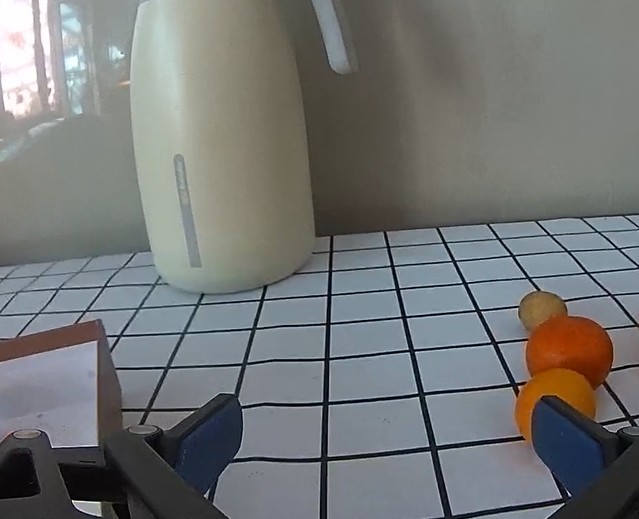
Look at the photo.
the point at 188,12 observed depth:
31.4 centimetres
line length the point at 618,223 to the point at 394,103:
23.5 centimetres
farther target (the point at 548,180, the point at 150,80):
The point at 548,180
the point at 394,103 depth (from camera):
45.9 centimetres
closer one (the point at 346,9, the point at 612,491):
The point at 612,491
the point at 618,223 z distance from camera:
42.8 centimetres
